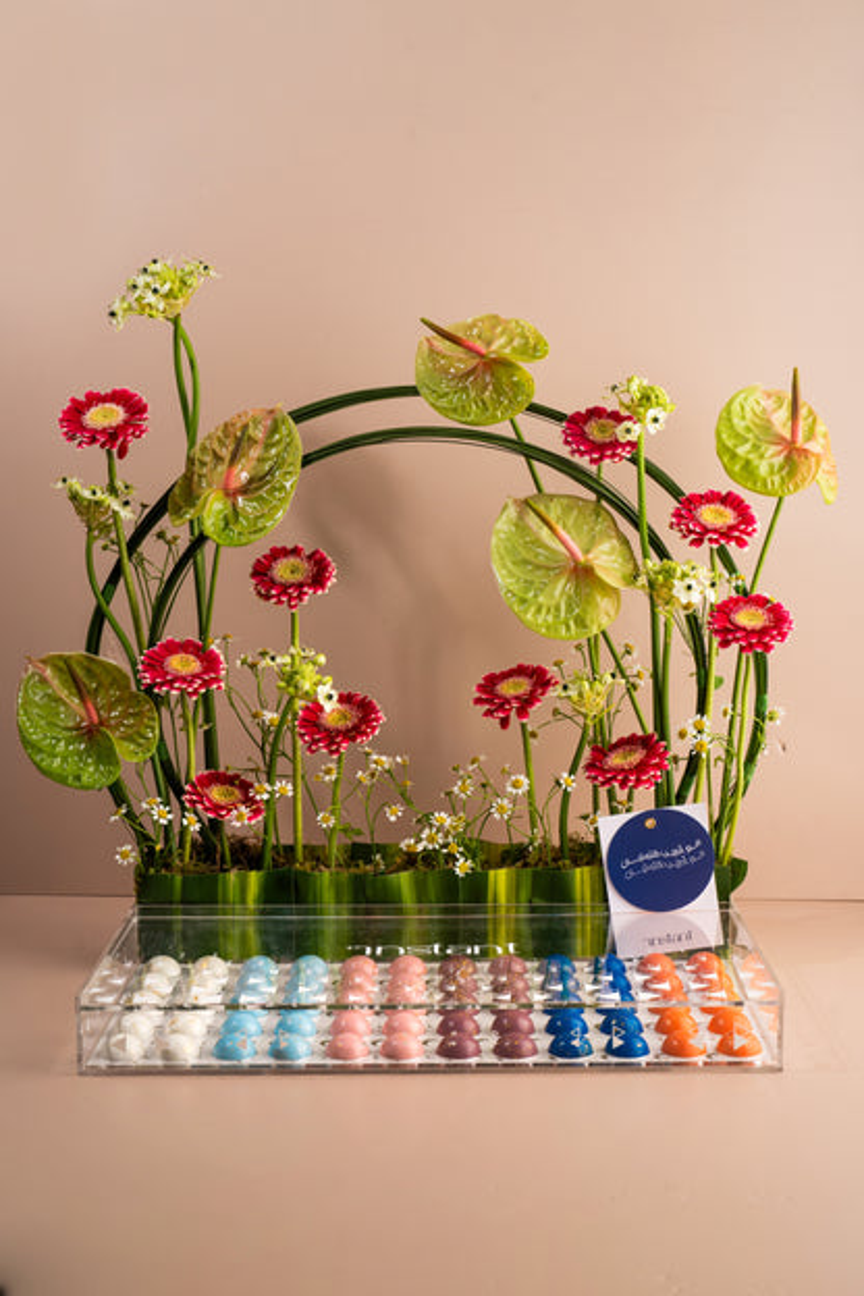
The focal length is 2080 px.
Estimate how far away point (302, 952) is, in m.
1.403
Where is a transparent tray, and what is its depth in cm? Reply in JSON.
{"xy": [420, 993], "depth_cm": 133.4}
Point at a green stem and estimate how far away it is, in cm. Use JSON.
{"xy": [298, 757], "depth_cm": 143.1}
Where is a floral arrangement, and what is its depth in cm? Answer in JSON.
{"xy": [337, 721], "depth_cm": 140.1}
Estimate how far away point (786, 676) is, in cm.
158.5
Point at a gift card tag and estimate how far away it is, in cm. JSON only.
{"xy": [661, 879], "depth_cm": 141.3}
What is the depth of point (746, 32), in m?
1.536
